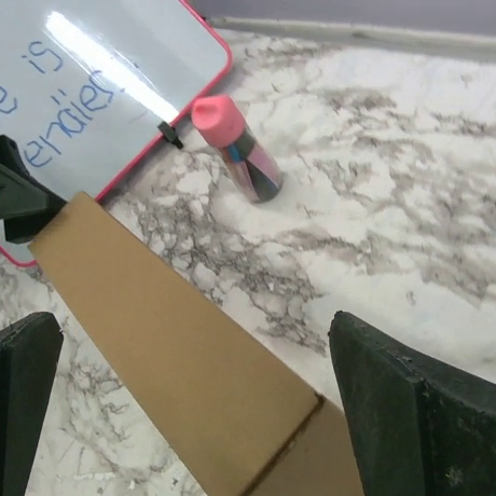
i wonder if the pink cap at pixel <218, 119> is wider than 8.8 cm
no
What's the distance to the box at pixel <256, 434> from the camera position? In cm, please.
About 19.2 cm.
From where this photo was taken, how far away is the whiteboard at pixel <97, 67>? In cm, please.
Close to 62.7 cm.
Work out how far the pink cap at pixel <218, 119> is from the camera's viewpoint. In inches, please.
Maybe 16.6 in.
